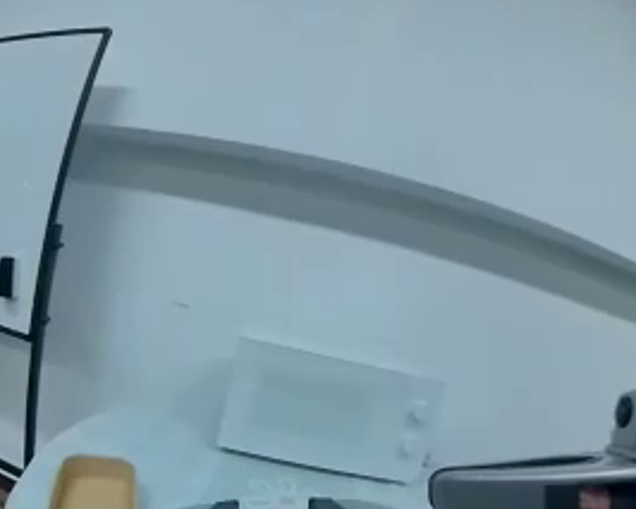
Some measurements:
The container at <89, 493> is at a depth of 38.9cm.
The surface at <178, 278> appears at a camera distance of 108.5cm.
The actual distance between the surface at <261, 414> and the container at <89, 493> is close to 35.6cm.
The straight-line distance between the surface at <211, 240> and the surface at <469, 307> is 83.2cm.
The camera sees the surface at <261, 414> at a depth of 66.3cm.
Seen from the camera, the surface at <20, 158> lies at a depth of 81.7cm.
The surface at <469, 307> has a depth from the camera of 110.4cm.
The surface at <175, 46> appears at a camera distance of 102.6cm.
